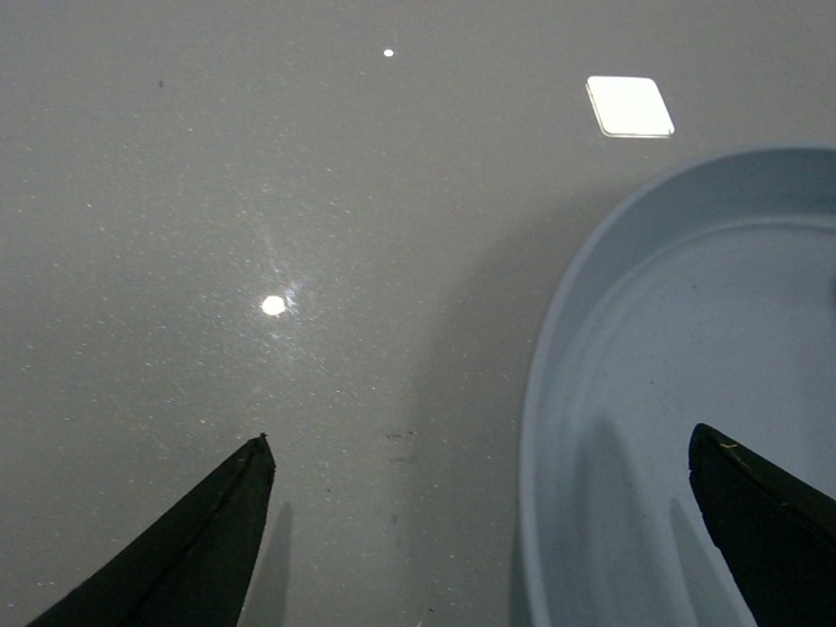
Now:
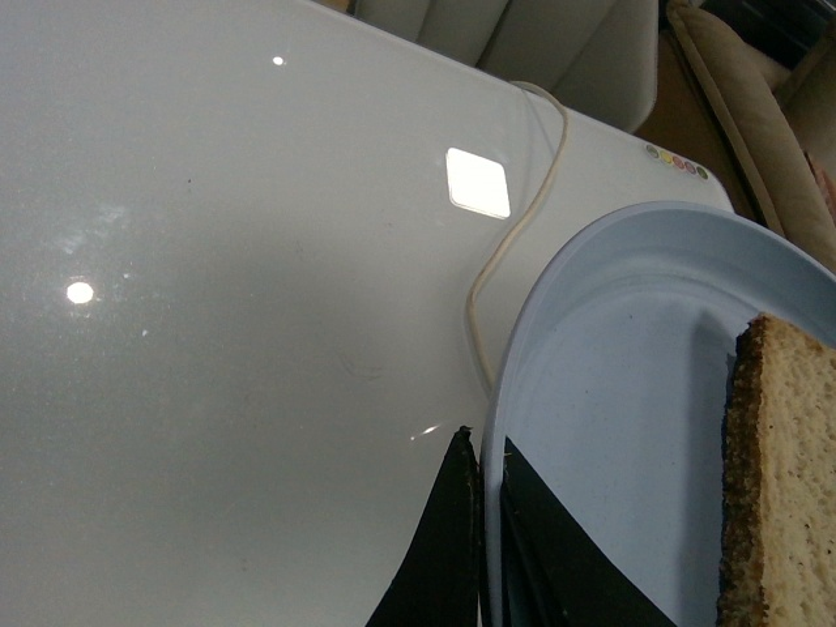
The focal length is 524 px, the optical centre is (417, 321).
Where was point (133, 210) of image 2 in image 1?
out of view
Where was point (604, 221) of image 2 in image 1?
moved
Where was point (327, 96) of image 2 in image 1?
out of view
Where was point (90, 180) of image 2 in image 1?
out of view
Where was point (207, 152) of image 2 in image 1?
out of view
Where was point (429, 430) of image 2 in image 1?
out of view
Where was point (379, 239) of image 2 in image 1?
out of view
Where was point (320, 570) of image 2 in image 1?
out of view
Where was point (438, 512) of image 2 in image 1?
on the gripper
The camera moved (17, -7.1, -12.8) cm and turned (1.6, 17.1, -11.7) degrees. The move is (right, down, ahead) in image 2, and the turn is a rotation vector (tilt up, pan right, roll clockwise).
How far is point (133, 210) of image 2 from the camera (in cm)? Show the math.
In image 1: out of view, so can't triangulate
Estimated depth: about 35.0 cm
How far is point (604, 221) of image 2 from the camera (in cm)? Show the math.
In image 1: it moved, so can't triangulate
Estimated depth: about 11.9 cm
